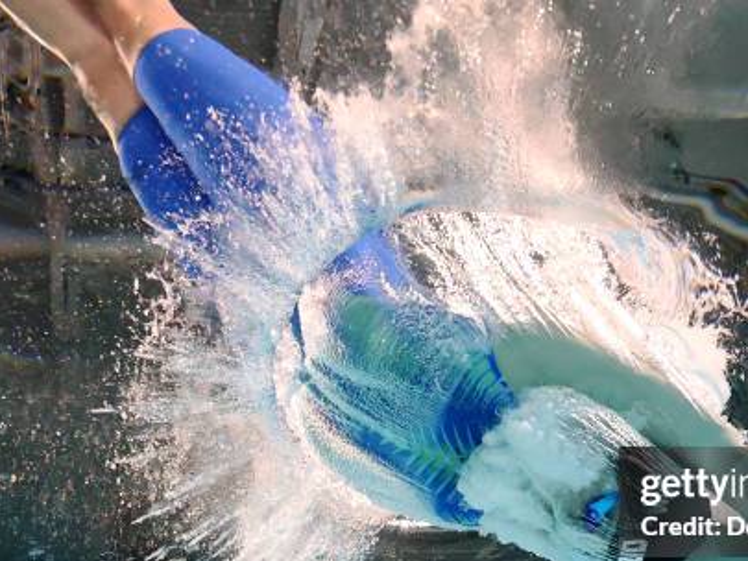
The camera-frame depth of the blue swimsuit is 1.95m.
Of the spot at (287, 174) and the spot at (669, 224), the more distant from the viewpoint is the spot at (669, 224).
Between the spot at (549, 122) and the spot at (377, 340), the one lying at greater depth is the spot at (549, 122).
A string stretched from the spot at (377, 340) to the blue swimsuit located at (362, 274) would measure 0.14m.
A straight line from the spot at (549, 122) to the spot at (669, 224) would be 0.41m long.
